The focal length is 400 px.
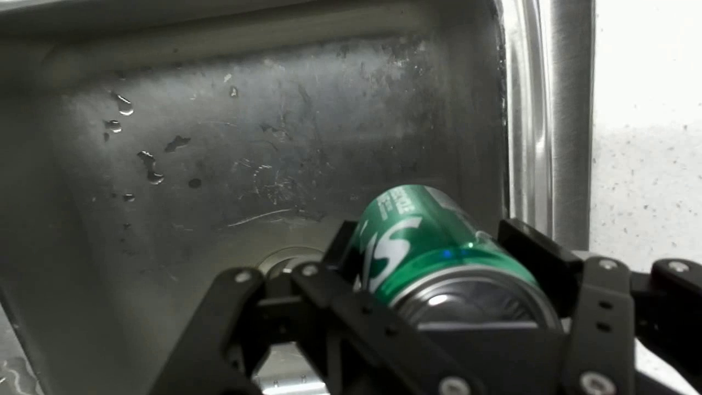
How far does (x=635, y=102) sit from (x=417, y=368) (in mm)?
250

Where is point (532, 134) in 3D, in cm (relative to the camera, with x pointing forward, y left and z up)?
(24.5, -10.9, 3.9)

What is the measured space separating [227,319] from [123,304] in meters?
0.391

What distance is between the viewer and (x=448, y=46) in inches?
12.88

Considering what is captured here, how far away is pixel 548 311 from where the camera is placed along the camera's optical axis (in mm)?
120

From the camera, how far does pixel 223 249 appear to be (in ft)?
1.339

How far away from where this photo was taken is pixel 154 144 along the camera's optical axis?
0.374 metres

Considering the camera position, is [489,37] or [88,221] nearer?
[489,37]

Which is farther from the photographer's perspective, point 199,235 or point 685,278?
point 199,235

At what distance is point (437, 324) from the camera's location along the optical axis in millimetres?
115

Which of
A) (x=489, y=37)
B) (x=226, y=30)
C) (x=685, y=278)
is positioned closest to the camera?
(x=685, y=278)

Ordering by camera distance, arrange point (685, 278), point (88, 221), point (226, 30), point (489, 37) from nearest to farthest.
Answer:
1. point (685, 278)
2. point (489, 37)
3. point (226, 30)
4. point (88, 221)

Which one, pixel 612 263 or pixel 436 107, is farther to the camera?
pixel 436 107

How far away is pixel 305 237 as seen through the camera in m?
0.405

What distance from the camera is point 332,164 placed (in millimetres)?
379

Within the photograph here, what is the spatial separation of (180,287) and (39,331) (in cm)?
11.8

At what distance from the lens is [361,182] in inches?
15.19

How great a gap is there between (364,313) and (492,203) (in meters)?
0.226

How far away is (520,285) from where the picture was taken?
118mm

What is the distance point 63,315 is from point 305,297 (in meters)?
0.365

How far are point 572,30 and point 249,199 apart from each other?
29.4cm

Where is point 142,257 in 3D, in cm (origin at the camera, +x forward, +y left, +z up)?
(40.9, 21.4, -6.0)

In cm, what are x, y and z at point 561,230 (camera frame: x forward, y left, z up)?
(26.3, -13.6, -2.1)
